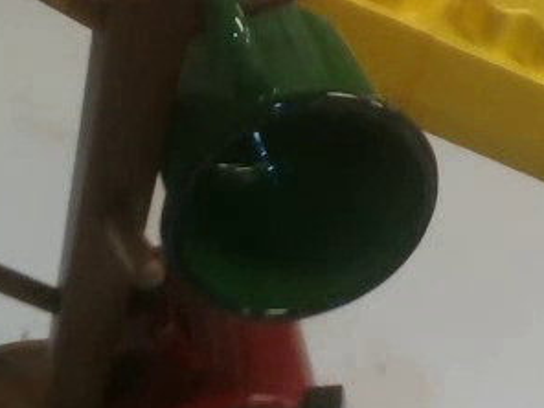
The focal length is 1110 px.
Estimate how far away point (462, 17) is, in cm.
105.7
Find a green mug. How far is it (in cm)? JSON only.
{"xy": [302, 182], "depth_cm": 40.7}
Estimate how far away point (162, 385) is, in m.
0.41
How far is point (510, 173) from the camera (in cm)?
76.2
